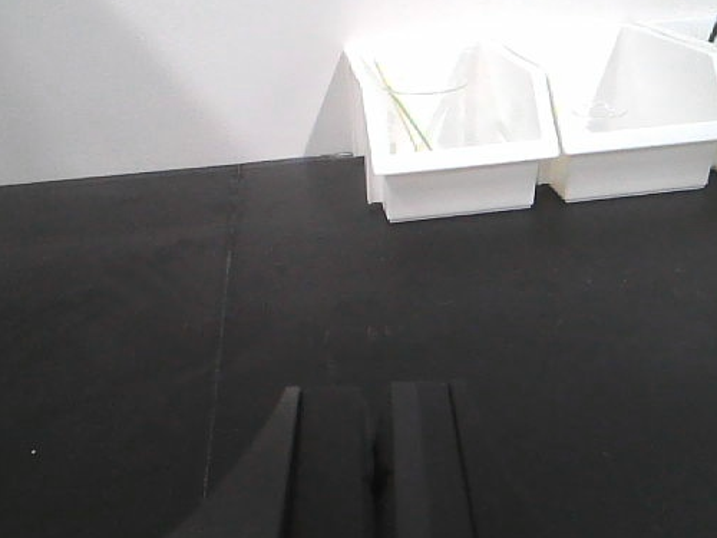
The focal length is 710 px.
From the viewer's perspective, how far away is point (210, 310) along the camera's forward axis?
20.11 inches

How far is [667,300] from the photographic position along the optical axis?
480mm

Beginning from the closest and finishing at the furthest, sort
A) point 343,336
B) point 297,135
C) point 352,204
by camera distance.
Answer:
point 343,336 < point 352,204 < point 297,135

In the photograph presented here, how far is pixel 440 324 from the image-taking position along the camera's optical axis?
0.47m

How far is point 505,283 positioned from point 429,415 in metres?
0.42

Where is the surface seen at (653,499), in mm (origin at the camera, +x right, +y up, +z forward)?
(137, -108, 330)

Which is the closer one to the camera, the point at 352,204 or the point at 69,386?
the point at 69,386

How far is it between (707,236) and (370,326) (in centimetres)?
29.0

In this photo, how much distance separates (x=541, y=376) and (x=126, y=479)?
237mm

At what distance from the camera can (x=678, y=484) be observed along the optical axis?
0.34m

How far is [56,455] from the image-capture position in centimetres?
38.6

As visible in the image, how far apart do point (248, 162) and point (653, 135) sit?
42.9cm

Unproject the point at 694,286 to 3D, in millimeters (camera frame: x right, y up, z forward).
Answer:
(237, -12, 495)

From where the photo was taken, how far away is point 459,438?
0.10 m

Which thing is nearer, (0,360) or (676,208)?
(0,360)

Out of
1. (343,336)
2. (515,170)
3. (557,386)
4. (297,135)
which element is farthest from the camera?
(297,135)

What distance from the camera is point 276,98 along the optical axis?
0.77 meters

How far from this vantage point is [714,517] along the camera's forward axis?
31.9 cm

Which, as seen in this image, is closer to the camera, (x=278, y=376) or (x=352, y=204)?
(x=278, y=376)

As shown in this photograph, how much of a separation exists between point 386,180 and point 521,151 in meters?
0.12

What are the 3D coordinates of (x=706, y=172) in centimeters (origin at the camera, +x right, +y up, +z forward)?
(31.3, 8.7, 63.2)

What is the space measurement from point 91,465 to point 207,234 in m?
0.29

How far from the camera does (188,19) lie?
2.389 ft
